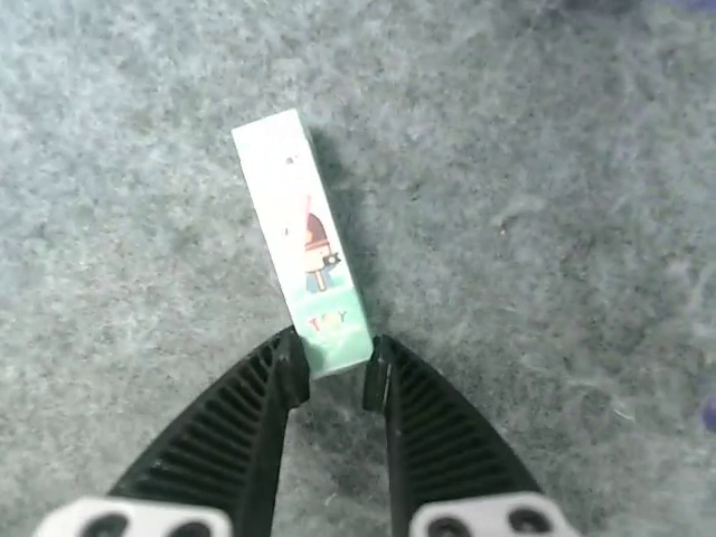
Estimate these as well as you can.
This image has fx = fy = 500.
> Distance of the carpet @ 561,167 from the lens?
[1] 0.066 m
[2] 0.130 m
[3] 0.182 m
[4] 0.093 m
[2] 0.130 m
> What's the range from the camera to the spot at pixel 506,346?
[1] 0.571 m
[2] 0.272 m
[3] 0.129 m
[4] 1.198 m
[3] 0.129 m
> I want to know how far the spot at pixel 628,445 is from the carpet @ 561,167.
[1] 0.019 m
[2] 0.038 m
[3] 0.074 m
[3] 0.074 m
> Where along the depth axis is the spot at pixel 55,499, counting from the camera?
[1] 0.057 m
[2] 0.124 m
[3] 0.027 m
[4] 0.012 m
[2] 0.124 m
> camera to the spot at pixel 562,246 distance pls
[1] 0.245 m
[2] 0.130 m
[2] 0.130 m
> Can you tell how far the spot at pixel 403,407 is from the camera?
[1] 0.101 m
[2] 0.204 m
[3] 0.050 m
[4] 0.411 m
[1] 0.101 m
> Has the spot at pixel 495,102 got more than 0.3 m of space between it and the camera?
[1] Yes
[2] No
[2] No
